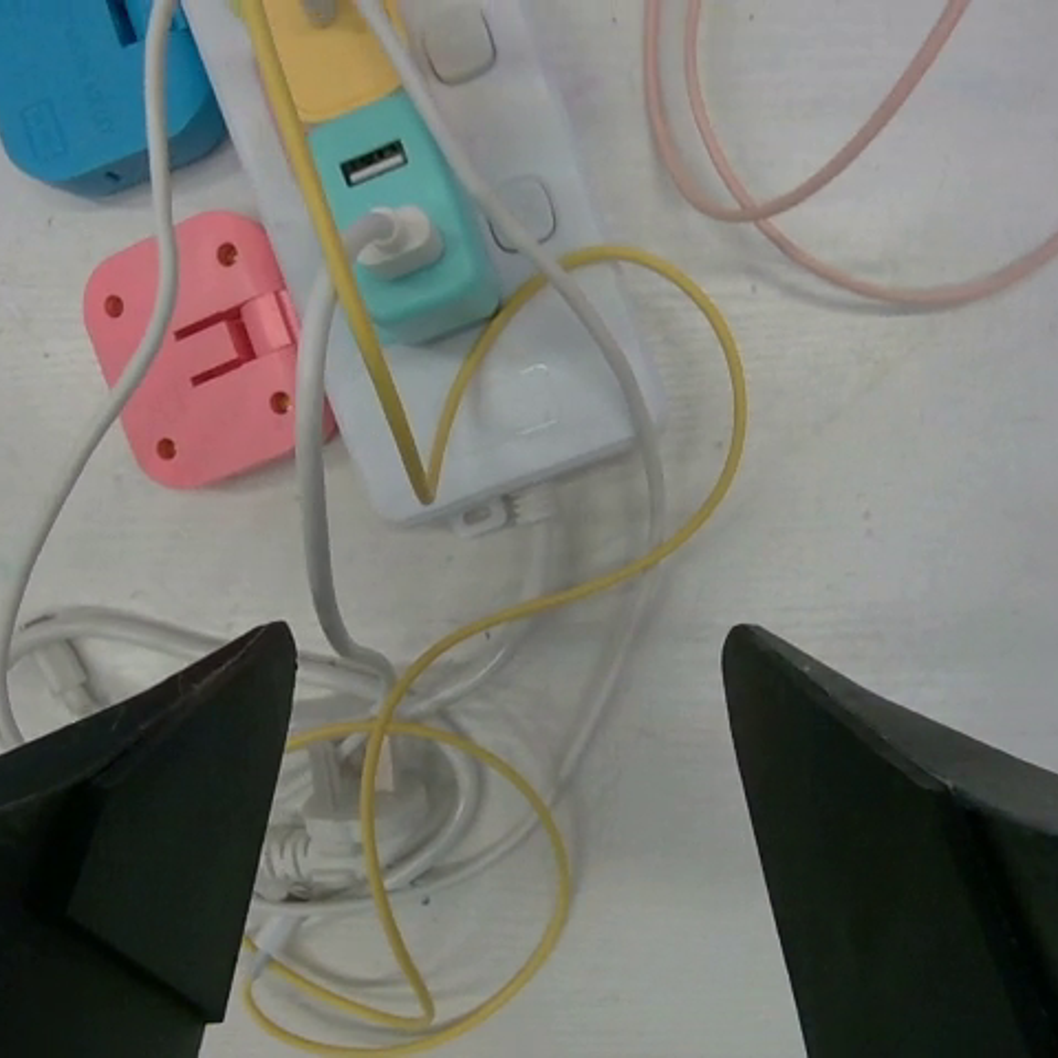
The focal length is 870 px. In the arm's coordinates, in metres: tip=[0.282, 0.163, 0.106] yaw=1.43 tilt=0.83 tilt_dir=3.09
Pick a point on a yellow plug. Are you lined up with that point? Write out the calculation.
Yellow plug: at (338, 71)
Spot straight below the gripper: (543, 592)
Gap right in the picture ≈ -0.034 m
Gap up in the picture ≈ 0.107 m
Picture right, in the arm's axes = (cos(yaw), sin(yaw)) = (cos(1.43), sin(1.43)) = (0.140, 0.990)
Picture up, in the arm's axes = (-sin(yaw), cos(yaw)) = (-0.990, 0.140)
Move = gap right · picture right + gap up · picture up = -0.034 · (0.140, 0.990) + 0.107 · (-0.990, 0.140) = (-0.111, -0.019) m
New position = tip + move = (0.282, 0.163) + (-0.111, -0.019) = (0.171, 0.144) m
Distance to move = √((-0.111)² + (-0.019)²) = 0.113 m
Lined up (within 0.02 m)? 0.113 ≥ 0.02, so no
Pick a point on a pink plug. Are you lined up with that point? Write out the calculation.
Pink plug: at (212, 417)
Spot straight below the gripper: (543, 592)
Gap right in the picture ≈ -0.086 m
Gap up in the picture ≈ 0.047 m
Picture right, in the arm's axes = (cos(yaw), sin(yaw)) = (cos(1.43), sin(1.43)) = (0.140, 0.990)
Picture up, in the arm's axes = (-sin(yaw), cos(yaw)) = (-0.990, 0.140)
Move = gap right · picture right + gap up · picture up = -0.086 · (0.140, 0.990) + 0.047 · (-0.990, 0.140) = (-0.059, -0.079) m
New position = tip + move = (0.282, 0.163) + (-0.059, -0.079) = (0.223, 0.084) m
Distance to move = √((-0.059)² + (-0.079)²) = 0.099 m
Lined up (within 0.02 m)? 0.099 ≥ 0.02, so no
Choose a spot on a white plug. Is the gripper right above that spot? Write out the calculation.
White plug: at (413, 247)
Spot straight below the gripper: (543, 592)
Gap right in the picture ≈ -0.018 m
Gap up in the picture ≈ 0.072 m
Picture right, in the arm's axes = (cos(yaw), sin(yaw)) = (cos(1.43), sin(1.43)) = (0.140, 0.990)
Picture up, in the arm's axes = (-sin(yaw), cos(yaw)) = (-0.990, 0.140)
Move = gap right · picture right + gap up · picture up = -0.018 · (0.140, 0.990) + 0.072 · (-0.990, 0.140) = (-0.074, -0.008) m
New position = tip + move = (0.282, 0.163) + (-0.074, -0.008) = (0.208, 0.155) m
Distance to move = √((-0.074)² + (-0.008)²) = 0.074 m
Lined up (within 0.02 m)? 0.074 ≥ 0.02, so no
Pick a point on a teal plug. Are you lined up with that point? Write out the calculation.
Teal plug: at (378, 155)
Spot straight below the gripper: (543, 592)
Gap right in the picture ≈ -0.026 m
Gap up in the picture ≈ 0.090 m
Picture right, in the arm's axes = (cos(yaw), sin(yaw)) = (cos(1.43), sin(1.43)) = (0.140, 0.990)
Picture up, in the arm's axes = (-sin(yaw), cos(yaw)) = (-0.990, 0.140)
Move = gap right · picture right + gap up · picture up = -0.026 · (0.140, 0.990) + 0.090 · (-0.990, 0.140) = (-0.093, -0.013) m
New position = tip + move = (0.282, 0.163) + (-0.093, -0.013) = (0.189, 0.150) m
Distance to move = √((-0.093)² + (-0.013)²) = 0.094 m
Lined up (within 0.02 m)? 0.094 ≥ 0.02, so no
